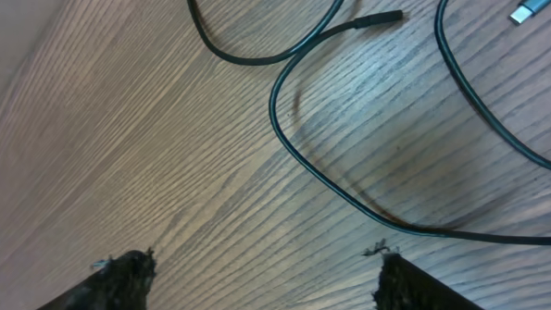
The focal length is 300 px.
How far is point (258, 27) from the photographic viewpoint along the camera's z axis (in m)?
0.236

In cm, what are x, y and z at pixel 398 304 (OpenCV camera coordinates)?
(3.5, 4.2, 8.4)

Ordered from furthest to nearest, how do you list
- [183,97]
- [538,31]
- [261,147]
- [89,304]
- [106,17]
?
[106,17] > [183,97] > [261,147] > [538,31] > [89,304]

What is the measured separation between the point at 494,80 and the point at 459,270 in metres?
0.125

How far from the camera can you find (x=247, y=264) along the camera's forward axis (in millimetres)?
262

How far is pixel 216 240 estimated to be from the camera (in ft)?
0.892

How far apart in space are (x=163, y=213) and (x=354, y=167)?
188mm

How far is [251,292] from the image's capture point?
26.4 centimetres

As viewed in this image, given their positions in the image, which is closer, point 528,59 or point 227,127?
point 528,59

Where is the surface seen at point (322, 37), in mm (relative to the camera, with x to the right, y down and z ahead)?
(33, -83, 214)

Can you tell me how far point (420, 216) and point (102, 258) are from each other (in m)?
0.329

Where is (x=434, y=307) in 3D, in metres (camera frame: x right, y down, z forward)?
(0.036, 0.034, 0.068)

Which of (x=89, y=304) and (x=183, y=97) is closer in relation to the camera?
(x=89, y=304)

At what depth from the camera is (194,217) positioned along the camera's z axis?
278 mm

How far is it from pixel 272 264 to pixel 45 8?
346mm

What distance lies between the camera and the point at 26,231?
1.245 feet

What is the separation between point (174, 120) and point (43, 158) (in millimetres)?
204

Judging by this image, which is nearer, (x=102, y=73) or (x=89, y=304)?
(x=89, y=304)

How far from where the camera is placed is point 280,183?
0.243 m

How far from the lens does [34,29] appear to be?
32.0 cm

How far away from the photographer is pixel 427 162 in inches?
7.98

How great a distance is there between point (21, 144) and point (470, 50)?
0.475 metres

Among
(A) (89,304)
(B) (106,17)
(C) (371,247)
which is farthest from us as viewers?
(B) (106,17)
